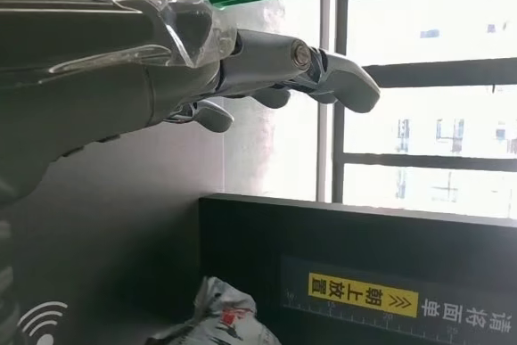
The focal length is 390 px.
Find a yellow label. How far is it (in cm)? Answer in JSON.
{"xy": [396, 301], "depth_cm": 31.9}
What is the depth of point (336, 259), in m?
0.339
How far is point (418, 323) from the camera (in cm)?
31.3
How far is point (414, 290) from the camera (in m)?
0.311
